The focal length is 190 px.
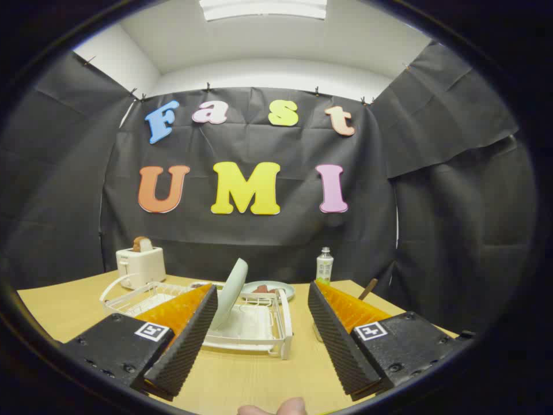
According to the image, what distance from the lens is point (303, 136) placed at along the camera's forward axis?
102.8 cm

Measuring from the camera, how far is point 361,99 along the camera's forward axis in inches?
45.40

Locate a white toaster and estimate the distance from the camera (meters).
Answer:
(141, 265), 0.471 meters

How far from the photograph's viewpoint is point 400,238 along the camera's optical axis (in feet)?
3.02

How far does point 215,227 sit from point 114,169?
0.77 m

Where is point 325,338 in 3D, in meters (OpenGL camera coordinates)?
(0.033, -0.095, -0.085)

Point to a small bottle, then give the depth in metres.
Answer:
[324,266], 0.597 metres

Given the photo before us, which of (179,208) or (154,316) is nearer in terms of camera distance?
(154,316)

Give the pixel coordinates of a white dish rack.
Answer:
[260,325]

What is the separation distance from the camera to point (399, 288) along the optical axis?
82.3cm

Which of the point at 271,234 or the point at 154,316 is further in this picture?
the point at 271,234

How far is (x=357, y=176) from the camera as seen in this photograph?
1006 mm

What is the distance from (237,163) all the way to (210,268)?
630mm

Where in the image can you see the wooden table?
(63, 311)

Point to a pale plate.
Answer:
[231, 291]

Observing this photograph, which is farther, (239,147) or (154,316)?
(239,147)

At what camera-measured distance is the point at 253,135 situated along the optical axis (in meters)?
0.98

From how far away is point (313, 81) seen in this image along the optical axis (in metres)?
1.12

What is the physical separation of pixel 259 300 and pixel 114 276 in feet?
2.06

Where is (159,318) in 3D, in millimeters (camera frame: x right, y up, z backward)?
(-66, -73, -71)

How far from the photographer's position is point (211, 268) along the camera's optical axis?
837 millimetres

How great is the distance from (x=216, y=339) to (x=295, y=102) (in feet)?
4.50

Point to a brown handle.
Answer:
(368,288)
